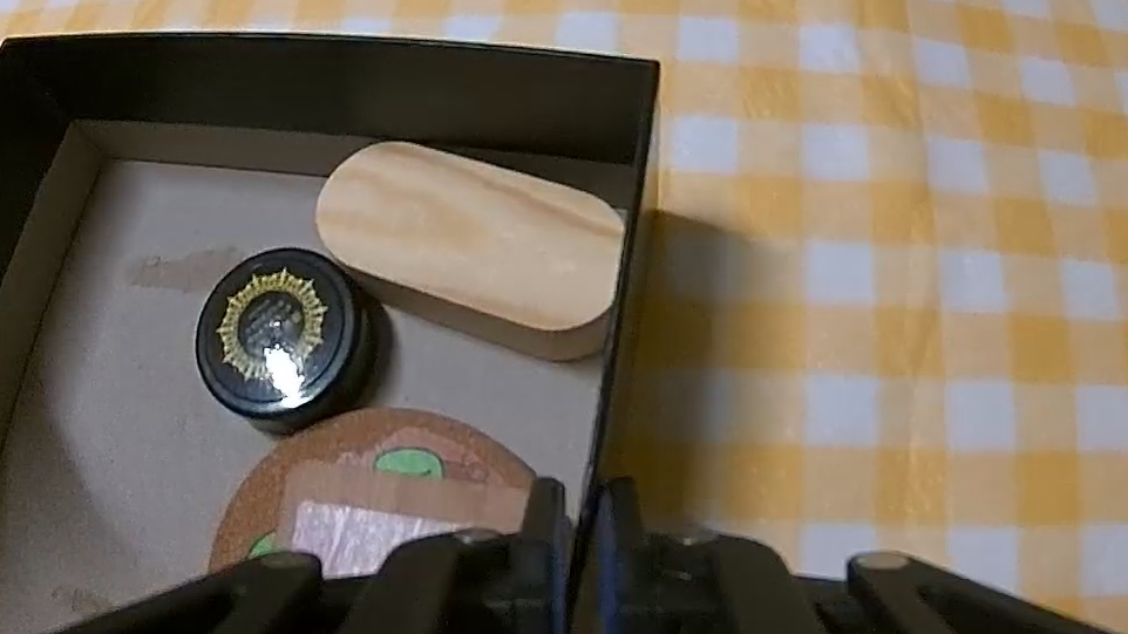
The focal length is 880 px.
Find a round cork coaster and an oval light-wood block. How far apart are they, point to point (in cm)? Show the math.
Round cork coaster: pixel (409, 443), depth ≈ 21.7 cm
Oval light-wood block: pixel (514, 258), depth ≈ 21.8 cm
Offset in the image plane ≈ 5.4 cm
Depth offset = 21.8 - 21.7 = 0.1 cm
Distance = √(offset in the image plane² + depth offset²) = √(5.4² + 0.1²) = 5.4 cm
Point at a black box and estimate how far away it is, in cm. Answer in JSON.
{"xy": [19, 407], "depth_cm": 23.5}
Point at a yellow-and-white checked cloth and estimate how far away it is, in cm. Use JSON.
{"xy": [1054, 268], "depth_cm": 23.4}
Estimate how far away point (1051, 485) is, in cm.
20.8
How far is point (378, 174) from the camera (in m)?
0.231
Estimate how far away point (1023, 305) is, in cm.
23.0
